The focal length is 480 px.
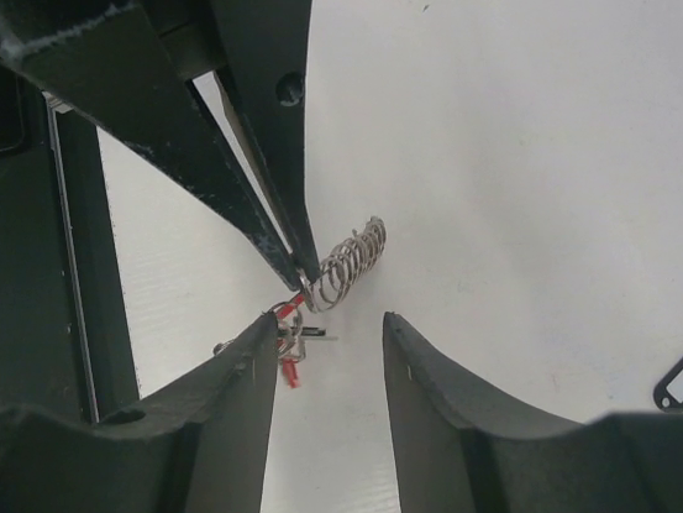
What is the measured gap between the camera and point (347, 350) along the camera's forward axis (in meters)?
0.319

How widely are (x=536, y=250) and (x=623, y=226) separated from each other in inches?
2.55

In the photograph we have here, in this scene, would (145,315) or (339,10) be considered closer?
(145,315)

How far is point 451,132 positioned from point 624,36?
161 millimetres

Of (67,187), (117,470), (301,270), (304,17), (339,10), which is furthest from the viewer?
(339,10)

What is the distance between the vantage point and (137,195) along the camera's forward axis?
0.347 meters

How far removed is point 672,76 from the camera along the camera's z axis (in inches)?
14.54

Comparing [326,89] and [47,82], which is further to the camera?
[326,89]

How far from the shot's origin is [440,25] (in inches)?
14.98

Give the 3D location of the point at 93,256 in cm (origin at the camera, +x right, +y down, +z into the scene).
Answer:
(-17.6, 0.0, 33.7)

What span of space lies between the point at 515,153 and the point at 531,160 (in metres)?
0.012

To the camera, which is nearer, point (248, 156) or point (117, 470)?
point (117, 470)

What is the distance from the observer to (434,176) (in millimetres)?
349

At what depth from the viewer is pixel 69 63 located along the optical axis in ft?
0.257

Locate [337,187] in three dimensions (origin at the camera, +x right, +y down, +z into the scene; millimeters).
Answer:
(-3, -49, 347)

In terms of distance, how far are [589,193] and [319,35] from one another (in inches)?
9.25

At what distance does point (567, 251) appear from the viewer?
13.21 inches

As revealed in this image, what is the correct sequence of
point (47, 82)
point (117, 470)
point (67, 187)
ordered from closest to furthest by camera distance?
1. point (117, 470)
2. point (47, 82)
3. point (67, 187)

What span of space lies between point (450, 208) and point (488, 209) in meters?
0.027

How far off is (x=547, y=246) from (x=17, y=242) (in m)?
0.372

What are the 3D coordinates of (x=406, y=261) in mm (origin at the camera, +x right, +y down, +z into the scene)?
(45, 4, 334)

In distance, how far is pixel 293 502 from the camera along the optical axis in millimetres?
295

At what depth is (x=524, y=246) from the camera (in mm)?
337
